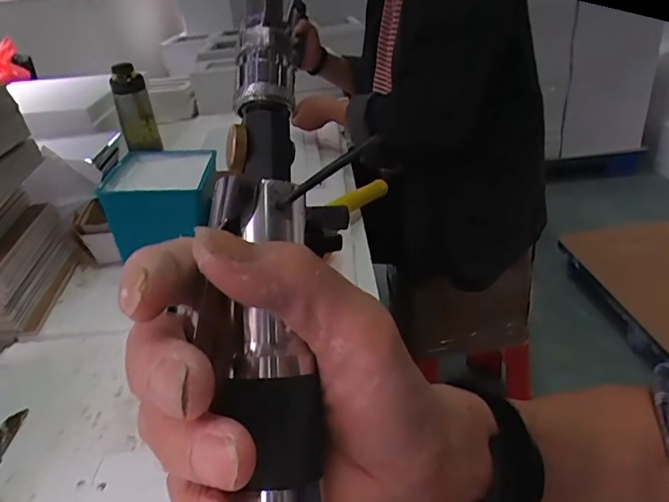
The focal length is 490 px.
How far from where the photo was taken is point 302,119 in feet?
3.968

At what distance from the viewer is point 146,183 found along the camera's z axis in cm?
50.4

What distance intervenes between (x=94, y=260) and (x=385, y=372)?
2.160 feet

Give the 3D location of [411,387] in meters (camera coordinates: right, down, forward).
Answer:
(0.027, 0.047, 0.170)

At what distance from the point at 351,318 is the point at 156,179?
0.418 metres

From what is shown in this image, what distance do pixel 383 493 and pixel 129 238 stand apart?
36.4 cm

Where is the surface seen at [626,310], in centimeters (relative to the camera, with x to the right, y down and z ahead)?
(97.3, 19.9, 164.9)

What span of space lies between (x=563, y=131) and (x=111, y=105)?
1.996 m

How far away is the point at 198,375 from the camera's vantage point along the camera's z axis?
127mm

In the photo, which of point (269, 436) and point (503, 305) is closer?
point (269, 436)

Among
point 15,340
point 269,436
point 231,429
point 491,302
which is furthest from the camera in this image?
point 491,302

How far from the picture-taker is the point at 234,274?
139 mm

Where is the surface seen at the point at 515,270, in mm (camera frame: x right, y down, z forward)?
(376, 40, 1031)

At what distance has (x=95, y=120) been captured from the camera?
111.3cm

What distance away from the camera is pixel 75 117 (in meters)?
1.035

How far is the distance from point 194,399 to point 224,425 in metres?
0.011

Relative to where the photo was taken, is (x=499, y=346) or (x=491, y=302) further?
(x=499, y=346)

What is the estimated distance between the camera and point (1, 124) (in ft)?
2.000

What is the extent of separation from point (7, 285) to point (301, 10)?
867 mm

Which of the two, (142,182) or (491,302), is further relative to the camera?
(491,302)

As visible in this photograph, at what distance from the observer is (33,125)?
101.3 centimetres

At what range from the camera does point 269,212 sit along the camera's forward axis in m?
0.169

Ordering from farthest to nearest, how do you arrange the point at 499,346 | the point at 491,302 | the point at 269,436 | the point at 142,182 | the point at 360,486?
1. the point at 499,346
2. the point at 491,302
3. the point at 142,182
4. the point at 360,486
5. the point at 269,436
